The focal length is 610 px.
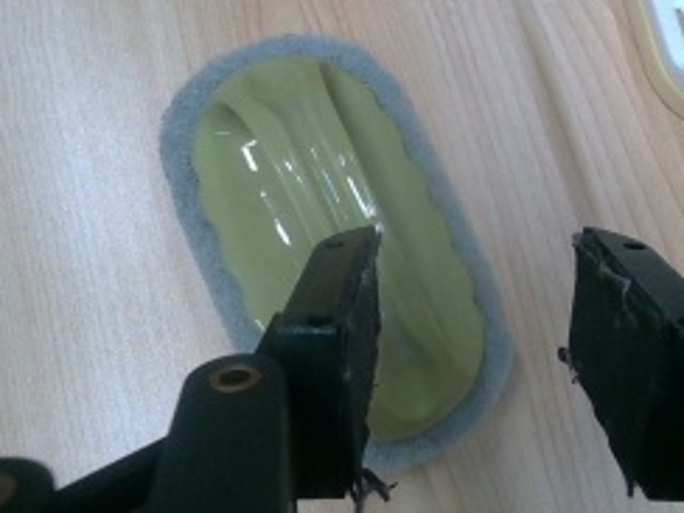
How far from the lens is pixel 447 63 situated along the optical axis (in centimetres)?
21.9

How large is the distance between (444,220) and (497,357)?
0.044 m

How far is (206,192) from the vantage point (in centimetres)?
18.4

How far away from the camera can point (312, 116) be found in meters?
0.170

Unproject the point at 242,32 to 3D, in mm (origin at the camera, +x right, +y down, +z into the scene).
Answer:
(-34, -79, 219)

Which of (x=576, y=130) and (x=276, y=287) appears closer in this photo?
(x=276, y=287)

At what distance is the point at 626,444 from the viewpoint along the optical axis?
3.17 inches

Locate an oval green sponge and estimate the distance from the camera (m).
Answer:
(329, 217), 0.168 m

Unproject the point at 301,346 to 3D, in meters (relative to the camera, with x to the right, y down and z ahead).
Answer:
(-0.005, 0.011, 0.078)

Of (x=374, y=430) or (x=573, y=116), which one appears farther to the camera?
(x=573, y=116)

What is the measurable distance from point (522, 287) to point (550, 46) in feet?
0.305

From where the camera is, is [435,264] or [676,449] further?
[435,264]

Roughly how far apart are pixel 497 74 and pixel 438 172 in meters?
0.055

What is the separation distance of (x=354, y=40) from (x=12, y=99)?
115 mm

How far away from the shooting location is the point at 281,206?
0.172 m

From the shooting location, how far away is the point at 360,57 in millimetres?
198

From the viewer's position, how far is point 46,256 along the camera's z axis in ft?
0.670

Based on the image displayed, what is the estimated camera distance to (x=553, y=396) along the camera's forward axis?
0.651 ft
